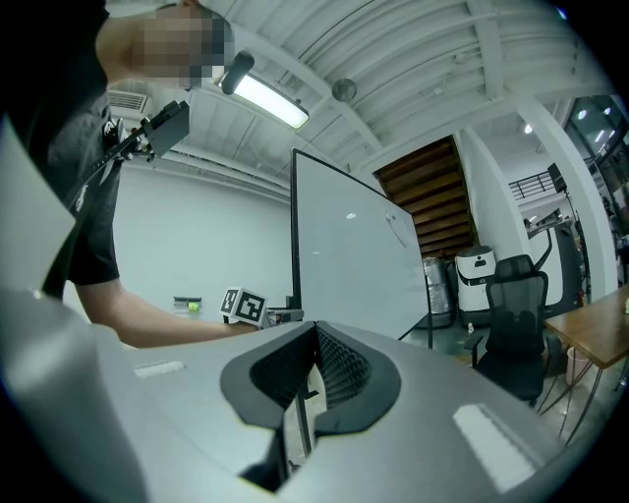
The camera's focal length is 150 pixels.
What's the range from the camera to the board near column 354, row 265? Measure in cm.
58.3 centimetres
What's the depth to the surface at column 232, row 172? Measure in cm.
165.8 centimetres
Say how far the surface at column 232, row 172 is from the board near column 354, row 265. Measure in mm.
1961 millimetres
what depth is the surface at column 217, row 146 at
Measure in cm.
146.9 centimetres
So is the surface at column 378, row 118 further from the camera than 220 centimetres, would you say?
No
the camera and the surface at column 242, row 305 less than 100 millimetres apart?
No
